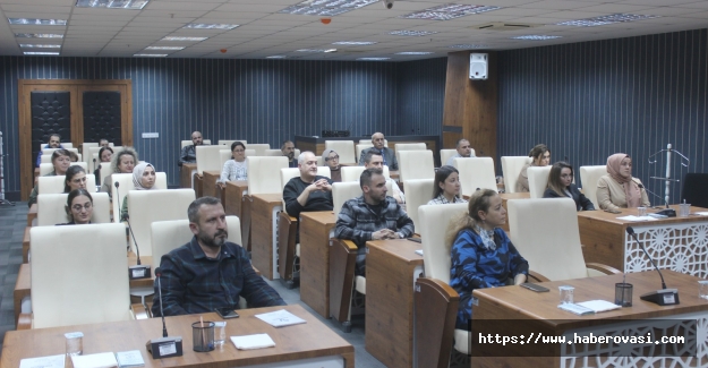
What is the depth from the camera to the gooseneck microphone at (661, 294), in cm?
343.2
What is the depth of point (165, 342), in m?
2.73
